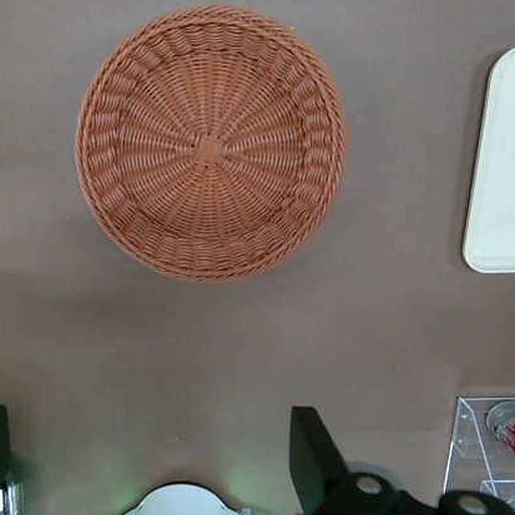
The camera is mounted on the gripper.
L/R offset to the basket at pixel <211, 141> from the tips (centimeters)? Right 4.0 cm
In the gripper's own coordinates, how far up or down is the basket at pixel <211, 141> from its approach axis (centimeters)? Up 12.1 cm
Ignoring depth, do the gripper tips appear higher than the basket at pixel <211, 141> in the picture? No
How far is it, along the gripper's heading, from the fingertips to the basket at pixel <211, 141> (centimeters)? 42.5 cm
